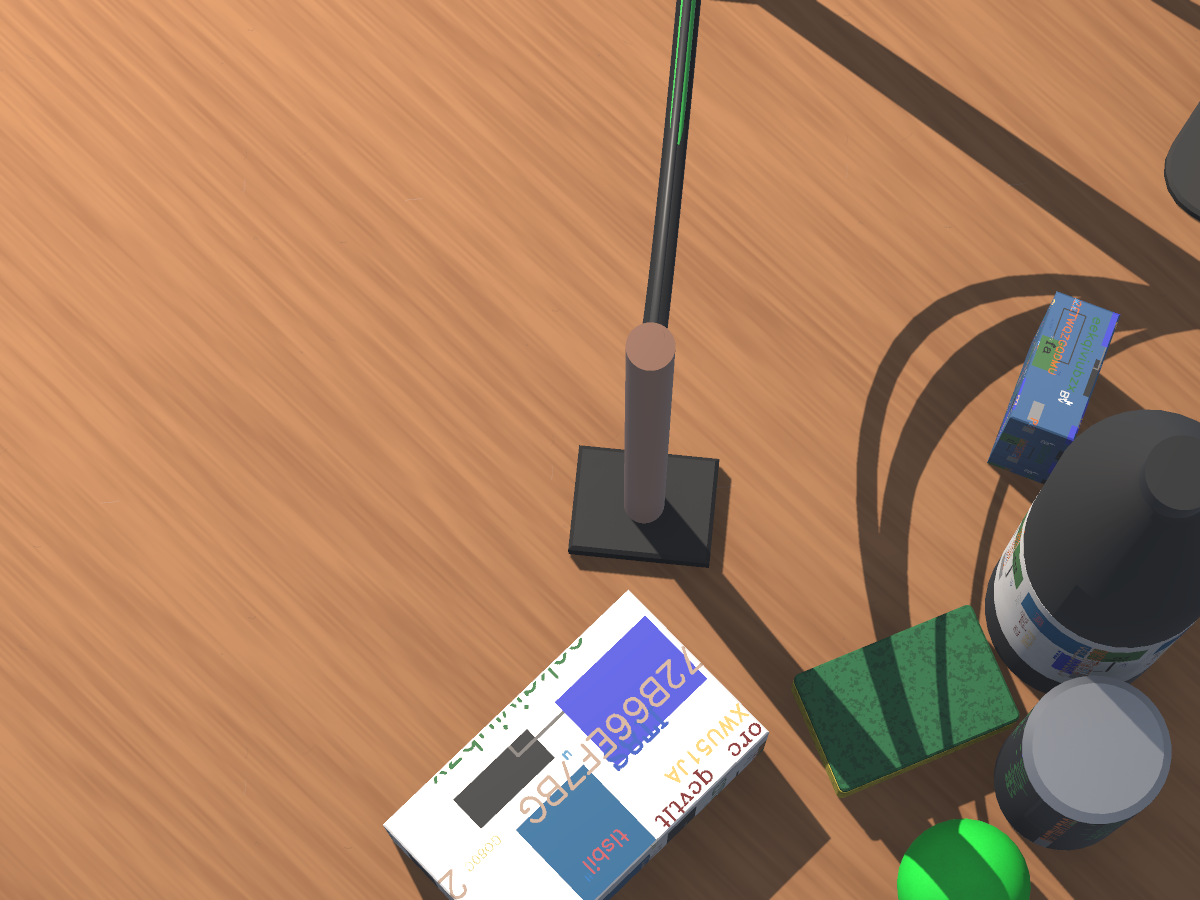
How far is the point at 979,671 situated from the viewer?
1572 millimetres

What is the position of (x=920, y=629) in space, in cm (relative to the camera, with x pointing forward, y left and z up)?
(157.7, -15.1, -8.5)

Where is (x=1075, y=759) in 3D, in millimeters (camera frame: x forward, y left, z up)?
(1472, -209, -136)

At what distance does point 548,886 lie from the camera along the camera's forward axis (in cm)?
151.9

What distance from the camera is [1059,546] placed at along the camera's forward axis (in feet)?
4.51

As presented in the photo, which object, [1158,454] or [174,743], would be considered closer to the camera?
[1158,454]

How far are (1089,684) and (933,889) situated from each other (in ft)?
0.41

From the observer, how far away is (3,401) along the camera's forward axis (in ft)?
5.36

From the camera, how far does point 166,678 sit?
1.60 meters

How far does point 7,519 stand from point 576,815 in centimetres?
32.2

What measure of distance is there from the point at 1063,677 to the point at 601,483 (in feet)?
0.79

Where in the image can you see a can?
(1082, 763)

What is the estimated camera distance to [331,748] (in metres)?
1.60

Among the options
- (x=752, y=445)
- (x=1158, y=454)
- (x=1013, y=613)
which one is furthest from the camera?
(x=752, y=445)

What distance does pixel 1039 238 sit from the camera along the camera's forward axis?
5.415ft

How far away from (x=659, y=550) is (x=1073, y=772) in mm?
242

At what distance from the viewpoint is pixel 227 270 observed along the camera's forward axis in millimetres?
1649

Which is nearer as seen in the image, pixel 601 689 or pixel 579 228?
pixel 601 689
